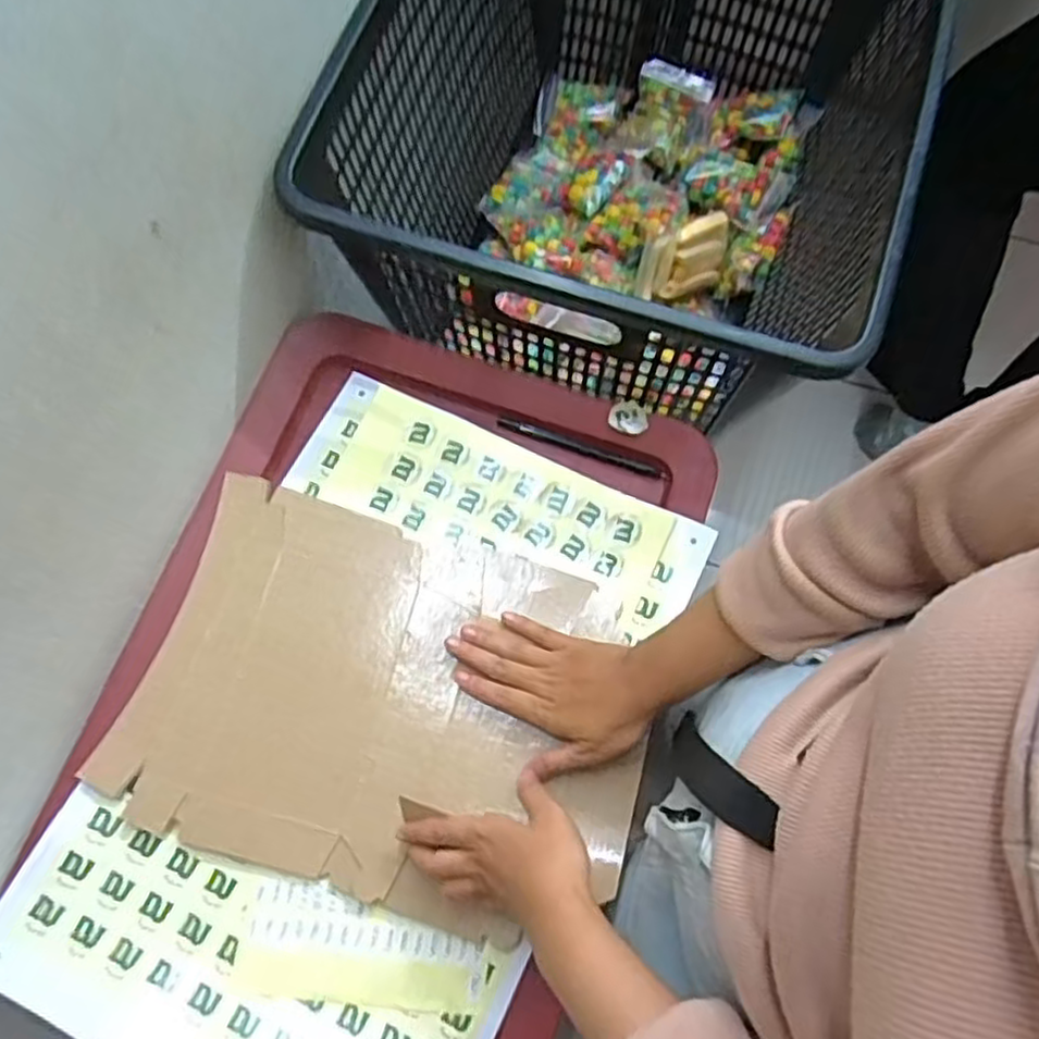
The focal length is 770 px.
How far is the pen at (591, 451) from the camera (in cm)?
63.9
